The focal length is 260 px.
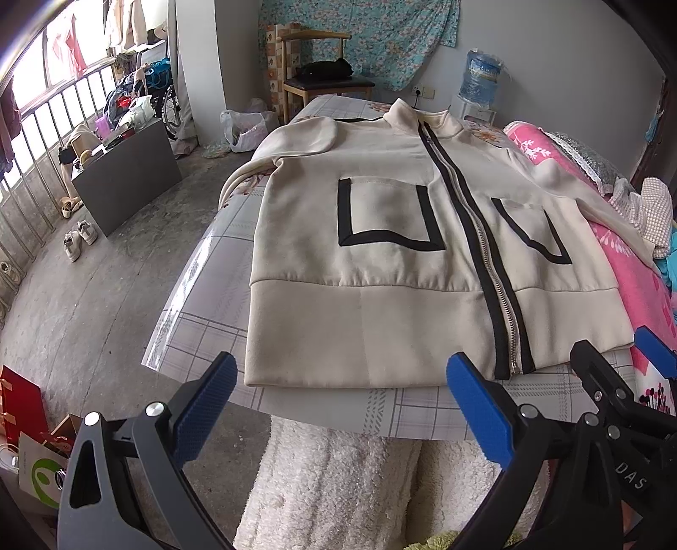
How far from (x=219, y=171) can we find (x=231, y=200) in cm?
115.7

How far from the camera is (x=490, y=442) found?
0.062 meters

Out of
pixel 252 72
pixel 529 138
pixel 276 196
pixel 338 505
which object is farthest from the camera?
pixel 252 72

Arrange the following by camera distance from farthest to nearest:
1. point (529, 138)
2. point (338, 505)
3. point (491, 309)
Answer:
point (529, 138)
point (491, 309)
point (338, 505)

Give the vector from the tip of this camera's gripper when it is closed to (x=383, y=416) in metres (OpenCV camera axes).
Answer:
(0.034, 0.066, 0.047)

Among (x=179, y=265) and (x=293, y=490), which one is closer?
(x=293, y=490)

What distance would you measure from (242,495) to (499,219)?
80.4 centimetres

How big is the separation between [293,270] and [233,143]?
1483 millimetres

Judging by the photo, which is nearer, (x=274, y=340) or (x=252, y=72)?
(x=274, y=340)

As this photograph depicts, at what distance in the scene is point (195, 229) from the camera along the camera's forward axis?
0.971 meters

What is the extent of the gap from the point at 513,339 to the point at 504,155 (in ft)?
1.558

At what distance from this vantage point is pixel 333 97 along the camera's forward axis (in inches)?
24.19

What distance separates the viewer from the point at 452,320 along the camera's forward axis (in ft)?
0.714

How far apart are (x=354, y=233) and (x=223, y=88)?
1.554 metres

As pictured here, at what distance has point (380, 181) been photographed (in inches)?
13.24

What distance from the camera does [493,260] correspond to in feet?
0.852

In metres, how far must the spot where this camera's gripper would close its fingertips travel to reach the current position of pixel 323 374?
0.071

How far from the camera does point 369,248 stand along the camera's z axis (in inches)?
10.22

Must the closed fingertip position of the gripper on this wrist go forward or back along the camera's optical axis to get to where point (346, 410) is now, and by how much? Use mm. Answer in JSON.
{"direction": "forward", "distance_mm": 51}

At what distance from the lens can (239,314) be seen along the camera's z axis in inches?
8.73

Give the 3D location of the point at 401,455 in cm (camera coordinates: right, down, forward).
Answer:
(5.3, 14.3, 17.9)

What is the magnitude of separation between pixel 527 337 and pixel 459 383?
177 mm

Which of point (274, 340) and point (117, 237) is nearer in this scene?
point (274, 340)

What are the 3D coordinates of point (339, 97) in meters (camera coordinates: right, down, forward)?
(0.002, -0.547, 0.620)

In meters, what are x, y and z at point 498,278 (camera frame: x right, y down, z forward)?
(0.174, -0.006, 0.245)

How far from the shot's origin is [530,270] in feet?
0.789

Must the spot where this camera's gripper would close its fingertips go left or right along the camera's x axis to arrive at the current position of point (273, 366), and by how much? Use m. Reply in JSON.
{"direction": "left", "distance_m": 0.049}
